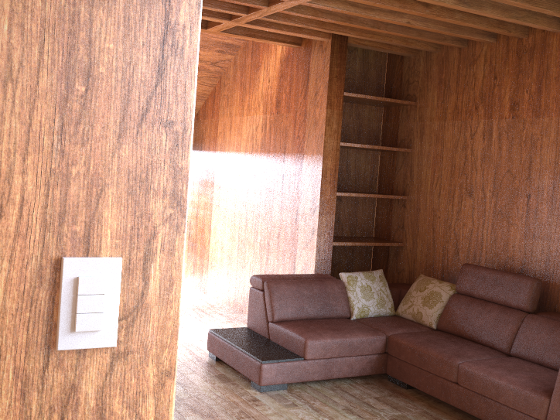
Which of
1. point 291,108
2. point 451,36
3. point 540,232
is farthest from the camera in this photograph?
point 291,108

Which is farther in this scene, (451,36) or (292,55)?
(292,55)

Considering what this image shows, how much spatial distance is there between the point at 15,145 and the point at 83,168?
0.09 m

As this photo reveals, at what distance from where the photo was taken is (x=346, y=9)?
4121 millimetres

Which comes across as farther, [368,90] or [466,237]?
[368,90]

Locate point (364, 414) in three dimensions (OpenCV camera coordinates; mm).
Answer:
(464, 1118, 3810)

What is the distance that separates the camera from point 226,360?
4.42m

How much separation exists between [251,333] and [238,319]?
4.14 ft

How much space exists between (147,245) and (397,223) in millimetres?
4790

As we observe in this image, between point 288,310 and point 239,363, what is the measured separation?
0.52 meters

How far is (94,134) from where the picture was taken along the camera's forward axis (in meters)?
0.93

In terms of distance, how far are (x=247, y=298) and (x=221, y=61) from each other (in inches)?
89.1

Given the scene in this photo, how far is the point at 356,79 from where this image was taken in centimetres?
568

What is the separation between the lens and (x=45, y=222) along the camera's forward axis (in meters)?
0.91

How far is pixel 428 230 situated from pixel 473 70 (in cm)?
126

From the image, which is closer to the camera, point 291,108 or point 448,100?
point 448,100

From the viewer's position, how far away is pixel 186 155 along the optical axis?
3.28 ft

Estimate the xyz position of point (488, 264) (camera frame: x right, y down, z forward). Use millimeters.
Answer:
(1439, 378, 4761)

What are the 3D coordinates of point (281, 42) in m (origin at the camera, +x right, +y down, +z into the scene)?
(0.01, -1.32, 5.33)

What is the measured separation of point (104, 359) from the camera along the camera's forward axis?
3.18ft

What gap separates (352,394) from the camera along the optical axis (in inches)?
162

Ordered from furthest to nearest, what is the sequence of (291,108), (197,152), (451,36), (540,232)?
(197,152) → (291,108) → (451,36) → (540,232)

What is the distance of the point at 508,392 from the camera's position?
356 centimetres
